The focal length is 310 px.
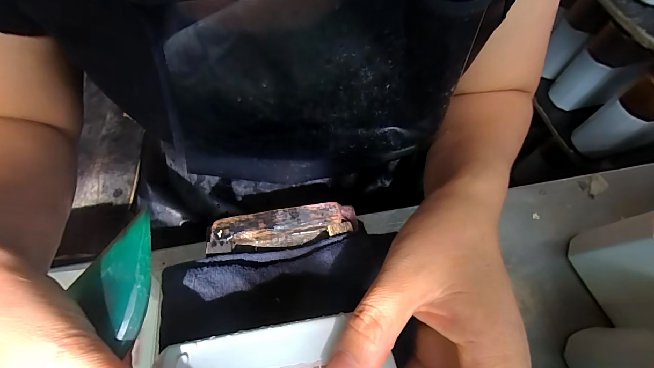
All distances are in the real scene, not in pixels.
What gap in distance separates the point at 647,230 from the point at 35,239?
381 millimetres

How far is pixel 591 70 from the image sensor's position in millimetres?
435

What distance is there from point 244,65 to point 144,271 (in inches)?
5.14

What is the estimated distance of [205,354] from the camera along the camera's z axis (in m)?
0.138

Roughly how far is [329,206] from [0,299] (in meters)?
0.166

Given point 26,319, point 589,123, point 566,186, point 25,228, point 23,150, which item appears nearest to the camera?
point 26,319

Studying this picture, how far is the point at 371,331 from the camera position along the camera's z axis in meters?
0.122

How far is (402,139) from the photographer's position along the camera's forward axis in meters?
0.243

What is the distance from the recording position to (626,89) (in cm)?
37.7

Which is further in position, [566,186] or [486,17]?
[566,186]

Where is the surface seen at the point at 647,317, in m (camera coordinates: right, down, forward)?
(0.233, 0.097, 0.227)

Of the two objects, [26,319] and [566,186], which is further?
[566,186]

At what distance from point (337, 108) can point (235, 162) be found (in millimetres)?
98

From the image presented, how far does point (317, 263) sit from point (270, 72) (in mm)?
126

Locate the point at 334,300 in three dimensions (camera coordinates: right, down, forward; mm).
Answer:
(4, 69, 186)

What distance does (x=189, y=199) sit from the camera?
392mm

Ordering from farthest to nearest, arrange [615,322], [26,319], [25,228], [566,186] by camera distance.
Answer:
1. [566,186]
2. [615,322]
3. [25,228]
4. [26,319]

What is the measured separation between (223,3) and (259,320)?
188 millimetres

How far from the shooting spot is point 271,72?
19.9 centimetres

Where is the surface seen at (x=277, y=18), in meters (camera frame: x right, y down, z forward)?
(-0.029, -0.097, 0.182)

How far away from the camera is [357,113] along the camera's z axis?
0.735 feet

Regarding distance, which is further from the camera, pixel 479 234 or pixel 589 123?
pixel 589 123

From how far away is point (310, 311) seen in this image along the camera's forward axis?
188 mm
